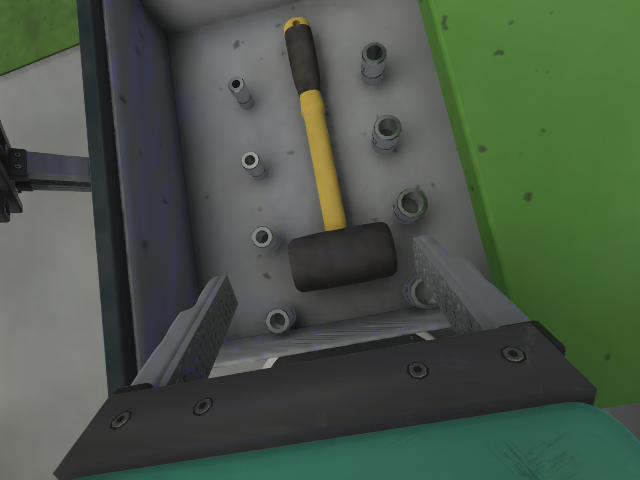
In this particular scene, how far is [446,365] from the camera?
2.59 inches

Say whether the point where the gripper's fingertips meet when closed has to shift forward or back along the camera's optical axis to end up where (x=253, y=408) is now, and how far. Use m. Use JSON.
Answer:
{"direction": "back", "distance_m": 0.097}

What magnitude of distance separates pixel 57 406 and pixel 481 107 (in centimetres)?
148.0

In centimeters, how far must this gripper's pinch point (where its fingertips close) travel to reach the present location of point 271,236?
15.0

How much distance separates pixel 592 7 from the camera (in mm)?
191

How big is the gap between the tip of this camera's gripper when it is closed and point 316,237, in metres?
0.127

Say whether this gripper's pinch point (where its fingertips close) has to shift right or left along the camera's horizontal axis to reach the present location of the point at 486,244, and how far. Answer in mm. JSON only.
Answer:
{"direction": "right", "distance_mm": 106}

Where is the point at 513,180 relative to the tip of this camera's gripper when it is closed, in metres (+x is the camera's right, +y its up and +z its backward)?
(0.118, 0.054, -0.018)

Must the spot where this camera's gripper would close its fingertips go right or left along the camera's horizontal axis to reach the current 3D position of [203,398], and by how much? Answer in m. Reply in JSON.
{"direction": "left", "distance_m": 0.029}

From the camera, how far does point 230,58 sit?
1.235 ft

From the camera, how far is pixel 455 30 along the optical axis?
7.79 inches

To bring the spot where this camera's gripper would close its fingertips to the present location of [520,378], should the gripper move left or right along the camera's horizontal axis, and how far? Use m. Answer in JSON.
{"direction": "right", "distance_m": 0.039}

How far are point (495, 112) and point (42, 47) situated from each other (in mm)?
1767

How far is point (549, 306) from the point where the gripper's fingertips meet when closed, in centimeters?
13.3

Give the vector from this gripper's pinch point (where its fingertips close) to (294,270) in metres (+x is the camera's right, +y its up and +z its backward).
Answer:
(-0.025, -0.011, -0.115)

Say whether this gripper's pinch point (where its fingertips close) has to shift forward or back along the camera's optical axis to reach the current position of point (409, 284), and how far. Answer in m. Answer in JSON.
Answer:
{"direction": "forward", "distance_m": 0.131}

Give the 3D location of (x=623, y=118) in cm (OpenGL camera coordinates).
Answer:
(18.4, 7.4, -18.1)

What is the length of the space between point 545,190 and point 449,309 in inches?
4.72

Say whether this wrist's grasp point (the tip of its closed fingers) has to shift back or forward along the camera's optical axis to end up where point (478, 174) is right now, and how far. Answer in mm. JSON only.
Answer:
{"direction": "forward", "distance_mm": 21}

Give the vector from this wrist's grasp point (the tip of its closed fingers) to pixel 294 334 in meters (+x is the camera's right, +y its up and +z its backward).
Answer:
(-0.026, -0.075, -0.127)
